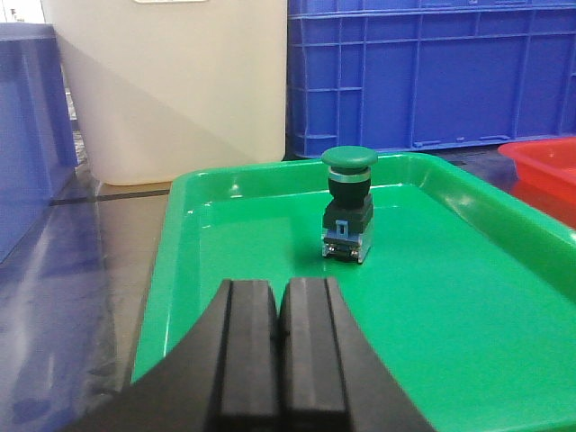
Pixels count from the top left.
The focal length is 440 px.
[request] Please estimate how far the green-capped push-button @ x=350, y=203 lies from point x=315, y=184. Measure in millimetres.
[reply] 140 mm
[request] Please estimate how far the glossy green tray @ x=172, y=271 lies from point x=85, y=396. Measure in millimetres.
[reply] 73 mm
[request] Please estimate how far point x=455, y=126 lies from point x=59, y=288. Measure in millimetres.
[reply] 467 mm
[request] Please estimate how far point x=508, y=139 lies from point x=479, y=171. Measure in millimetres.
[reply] 116 mm
